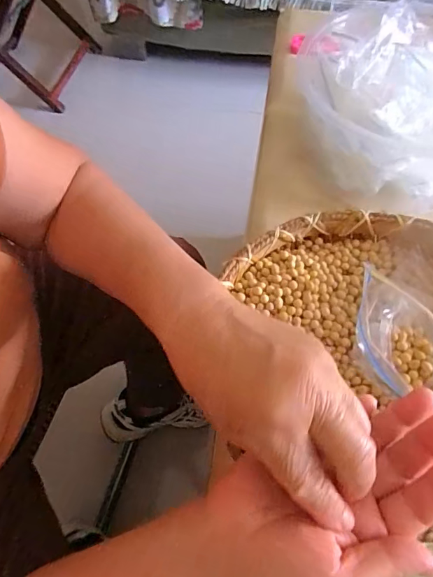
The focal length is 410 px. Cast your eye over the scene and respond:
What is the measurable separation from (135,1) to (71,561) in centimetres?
137.6

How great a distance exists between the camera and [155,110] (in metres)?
1.42

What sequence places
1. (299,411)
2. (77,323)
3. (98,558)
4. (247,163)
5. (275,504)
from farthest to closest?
(247,163) → (77,323) → (98,558) → (275,504) → (299,411)

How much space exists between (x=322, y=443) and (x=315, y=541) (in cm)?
5.0

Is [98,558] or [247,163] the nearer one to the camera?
[98,558]

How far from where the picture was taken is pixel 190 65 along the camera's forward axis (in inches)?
56.54

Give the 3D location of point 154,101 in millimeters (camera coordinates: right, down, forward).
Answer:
(-215, -627, 1413)

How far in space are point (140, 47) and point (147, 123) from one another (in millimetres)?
232

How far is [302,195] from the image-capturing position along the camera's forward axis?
0.46m

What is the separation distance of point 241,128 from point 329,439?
1.30 metres

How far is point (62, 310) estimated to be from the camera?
0.50 m

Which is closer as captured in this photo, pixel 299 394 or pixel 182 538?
pixel 299 394

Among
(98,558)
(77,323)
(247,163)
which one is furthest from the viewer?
(247,163)

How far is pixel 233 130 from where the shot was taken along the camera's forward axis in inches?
53.70

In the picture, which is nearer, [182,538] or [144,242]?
[182,538]

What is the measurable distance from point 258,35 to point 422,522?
1327 mm

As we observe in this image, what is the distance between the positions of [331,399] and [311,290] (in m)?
0.15

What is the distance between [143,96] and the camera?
141.8cm

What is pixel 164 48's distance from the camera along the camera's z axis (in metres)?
1.39

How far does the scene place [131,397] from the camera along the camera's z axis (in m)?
0.69

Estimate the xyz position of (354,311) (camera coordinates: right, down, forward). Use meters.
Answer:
(0.111, 0.020, 0.345)

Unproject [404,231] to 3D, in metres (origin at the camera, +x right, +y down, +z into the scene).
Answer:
(0.156, -0.046, 0.356)

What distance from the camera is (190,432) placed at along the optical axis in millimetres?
801
